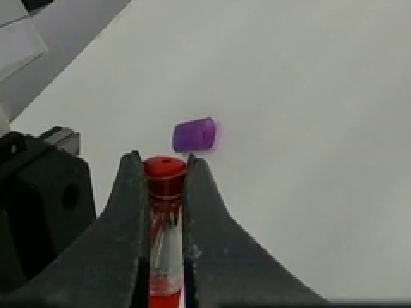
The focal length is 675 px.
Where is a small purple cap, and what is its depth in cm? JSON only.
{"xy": [195, 134], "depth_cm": 51.8}
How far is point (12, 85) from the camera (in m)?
0.757
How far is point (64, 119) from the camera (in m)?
0.655
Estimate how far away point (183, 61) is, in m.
0.599
